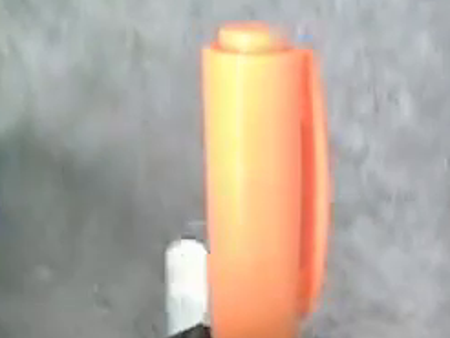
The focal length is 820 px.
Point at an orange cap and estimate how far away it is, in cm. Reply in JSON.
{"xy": [264, 198], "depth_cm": 12.2}
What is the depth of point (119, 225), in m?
0.249
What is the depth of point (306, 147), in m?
0.127
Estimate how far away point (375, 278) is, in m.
0.248
